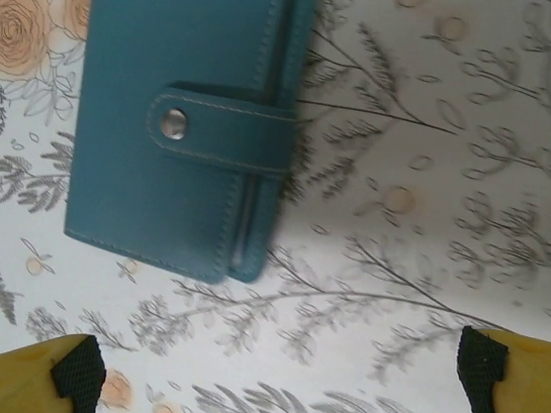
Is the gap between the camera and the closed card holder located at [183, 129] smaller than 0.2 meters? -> yes
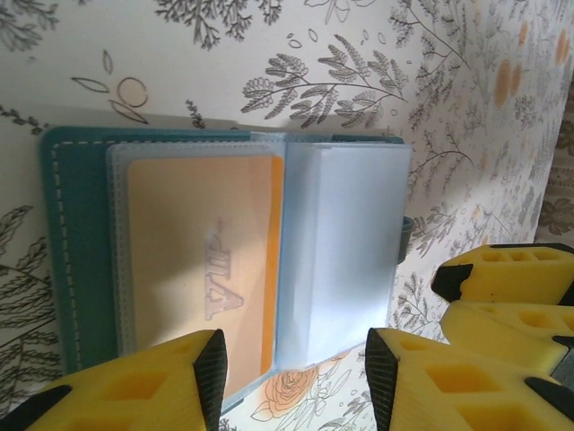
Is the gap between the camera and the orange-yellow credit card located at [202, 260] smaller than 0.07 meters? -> no
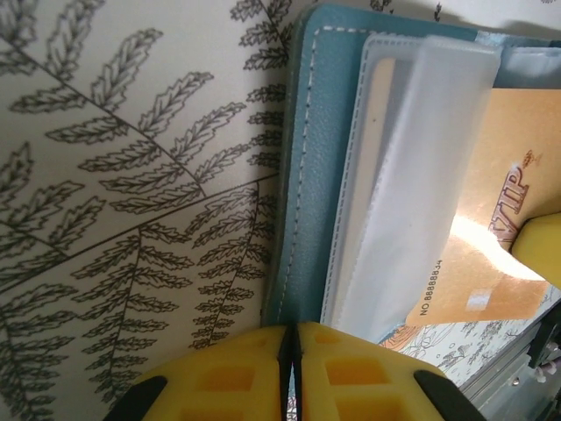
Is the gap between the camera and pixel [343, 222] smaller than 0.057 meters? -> no
